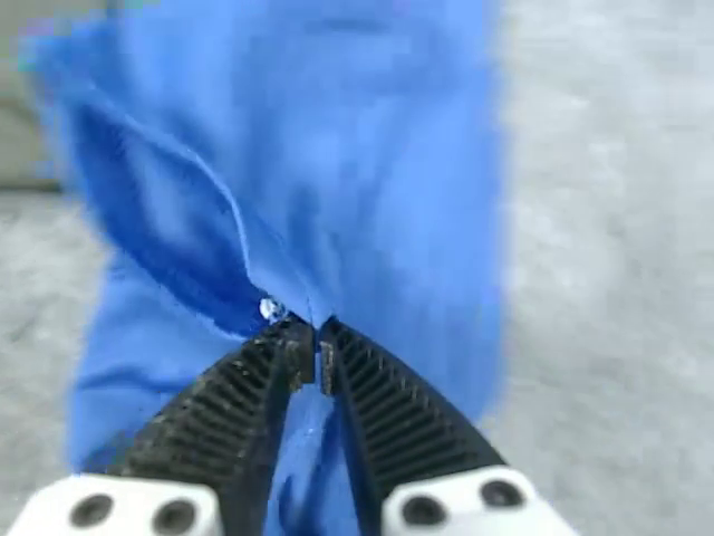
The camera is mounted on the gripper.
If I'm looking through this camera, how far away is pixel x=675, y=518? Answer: Roughly 0.205 metres from the viewpoint.
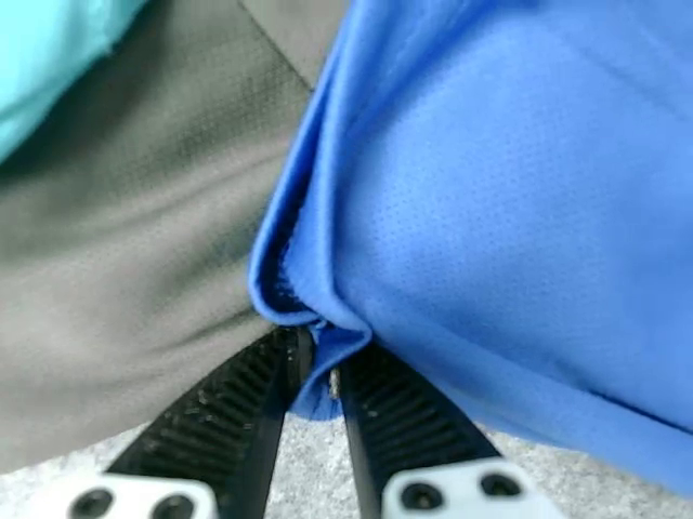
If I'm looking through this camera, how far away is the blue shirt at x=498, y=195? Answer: Roughly 0.102 metres from the viewpoint.
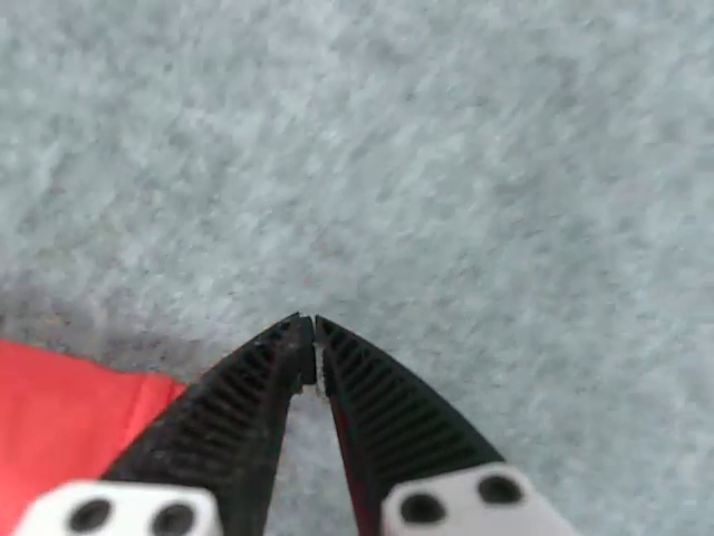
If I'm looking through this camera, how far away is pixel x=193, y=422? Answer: Roughly 0.094 metres from the viewpoint.
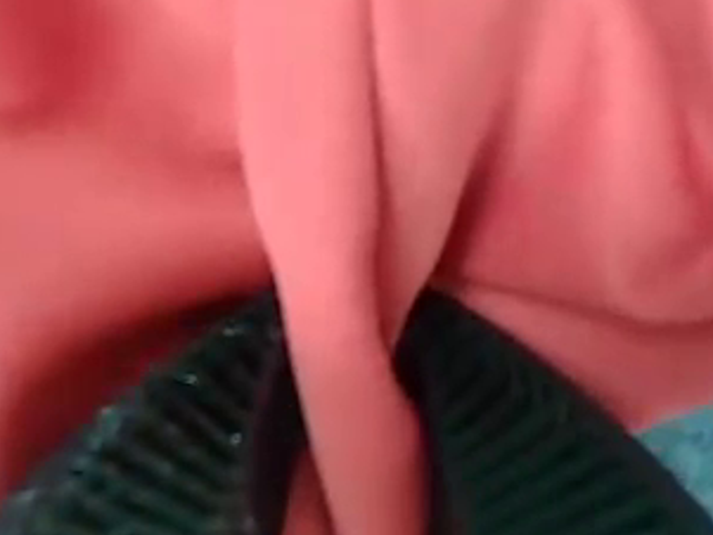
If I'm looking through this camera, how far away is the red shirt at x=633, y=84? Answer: Roughly 0.112 metres from the viewpoint.
